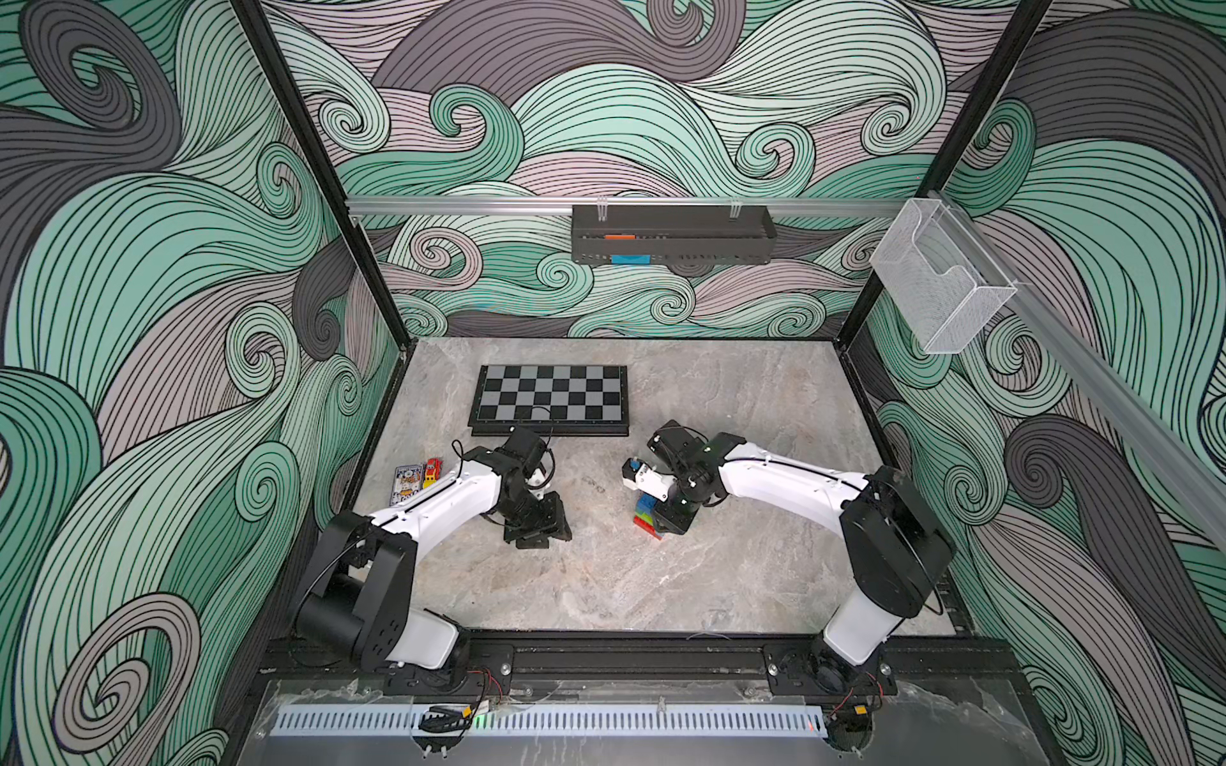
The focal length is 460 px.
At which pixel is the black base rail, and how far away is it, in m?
(953, 657), 0.777 m
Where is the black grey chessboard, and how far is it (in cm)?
(569, 400), 106.2 cm
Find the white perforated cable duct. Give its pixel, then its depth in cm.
(502, 719), 71.0 cm
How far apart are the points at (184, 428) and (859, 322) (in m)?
1.370
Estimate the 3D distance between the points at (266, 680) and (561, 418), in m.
0.659
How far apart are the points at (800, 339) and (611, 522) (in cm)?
74.3
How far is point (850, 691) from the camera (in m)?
0.680
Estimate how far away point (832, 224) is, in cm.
102.7
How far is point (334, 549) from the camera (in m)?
0.446
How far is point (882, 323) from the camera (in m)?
1.117
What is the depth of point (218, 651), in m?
0.674
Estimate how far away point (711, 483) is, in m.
0.650
